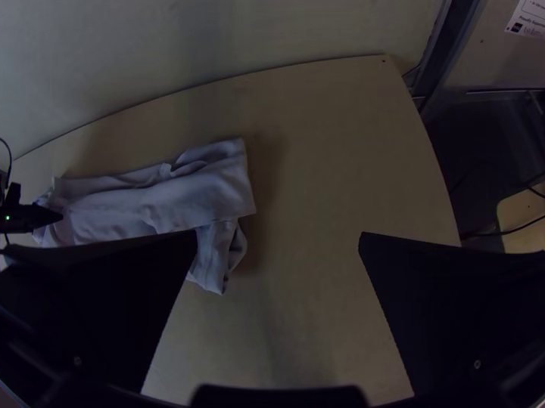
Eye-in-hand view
Which would the camera see as farther away: the spot at (x=260, y=69) or the spot at (x=328, y=233)?
A: the spot at (x=328, y=233)
B: the spot at (x=260, y=69)
B
How far does the camera sit from the spot at (x=394, y=121)?
A: 68.9 centimetres
B: 39.8 centimetres
C: 23.0 centimetres
D: 13.3 centimetres
B
Depth to the spot at (x=431, y=185), please.
A: 67.6 centimetres
B: 36.5 centimetres
B
Work out how far the spot at (x=113, y=56) is from the camera's viewpoint.
A: 100.9 centimetres
B: 22.0 centimetres
C: 60.8 centimetres
D: 36.6 centimetres
D
How far is the spot at (x=394, y=121) located from the spot at (x=285, y=358)?
A: 24.2 centimetres
B: 42.4 centimetres
B
What is the depth value of the spot at (x=345, y=177)?
A: 112.6 centimetres
B: 39.0 centimetres
C: 79.1 centimetres
D: 55.5 centimetres
B
Camera distance of the spot at (x=285, y=358)?
A: 74.6 centimetres
B: 34.0 centimetres
B
